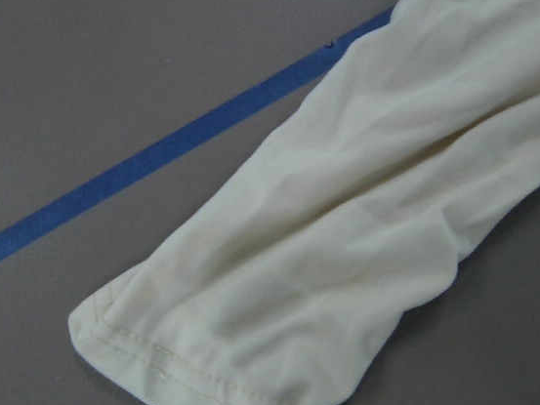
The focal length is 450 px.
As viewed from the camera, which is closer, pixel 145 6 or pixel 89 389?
pixel 89 389

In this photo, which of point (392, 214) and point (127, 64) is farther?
point (127, 64)

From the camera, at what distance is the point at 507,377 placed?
156mm

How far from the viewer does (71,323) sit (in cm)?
15.8

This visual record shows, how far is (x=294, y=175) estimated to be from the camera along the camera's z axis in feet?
0.54

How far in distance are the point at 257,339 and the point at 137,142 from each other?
0.287 feet

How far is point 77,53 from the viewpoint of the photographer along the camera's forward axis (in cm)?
18.5

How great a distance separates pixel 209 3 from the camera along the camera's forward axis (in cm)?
18.7

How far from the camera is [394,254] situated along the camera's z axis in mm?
157

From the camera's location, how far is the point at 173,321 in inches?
6.23

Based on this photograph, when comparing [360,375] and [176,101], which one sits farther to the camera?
[176,101]

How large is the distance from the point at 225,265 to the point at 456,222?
0.08m

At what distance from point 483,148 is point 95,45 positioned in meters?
0.16

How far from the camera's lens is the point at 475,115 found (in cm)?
16.4

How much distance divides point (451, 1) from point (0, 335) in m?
0.21

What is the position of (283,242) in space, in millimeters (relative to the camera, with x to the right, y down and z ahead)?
(5, 14, 161)

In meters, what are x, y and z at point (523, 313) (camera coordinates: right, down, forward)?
(0.090, 0.039, 0.160)

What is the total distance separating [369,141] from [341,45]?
0.04 m

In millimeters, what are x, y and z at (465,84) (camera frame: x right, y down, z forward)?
(71, -43, 167)

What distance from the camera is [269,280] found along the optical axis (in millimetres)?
159

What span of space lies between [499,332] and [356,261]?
0.185ft
